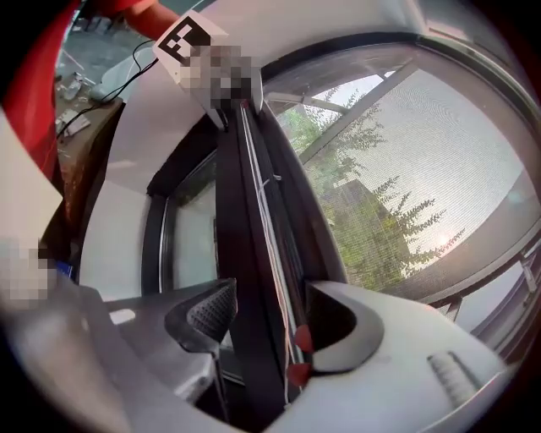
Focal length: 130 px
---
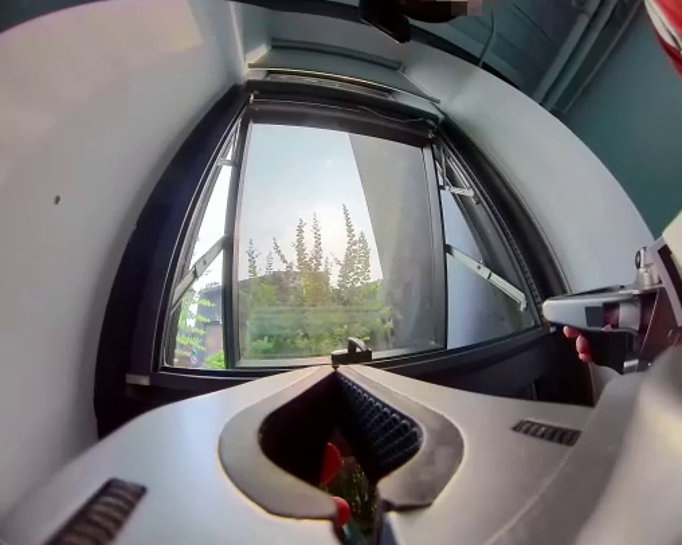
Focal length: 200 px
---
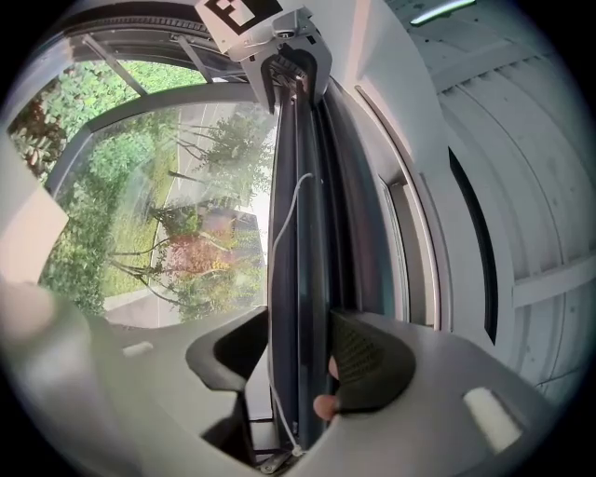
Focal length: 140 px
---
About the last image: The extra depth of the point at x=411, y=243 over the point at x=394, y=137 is 38.4 centimeters.
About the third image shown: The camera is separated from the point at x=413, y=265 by 54.2 centimeters.
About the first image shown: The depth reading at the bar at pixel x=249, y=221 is 12.4 centimeters.
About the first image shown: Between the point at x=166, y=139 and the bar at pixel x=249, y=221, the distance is 51.3 centimeters.
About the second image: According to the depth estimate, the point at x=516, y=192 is 42.3 centimeters from the camera.
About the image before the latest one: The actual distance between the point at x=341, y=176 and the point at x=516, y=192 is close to 51.5 centimeters.
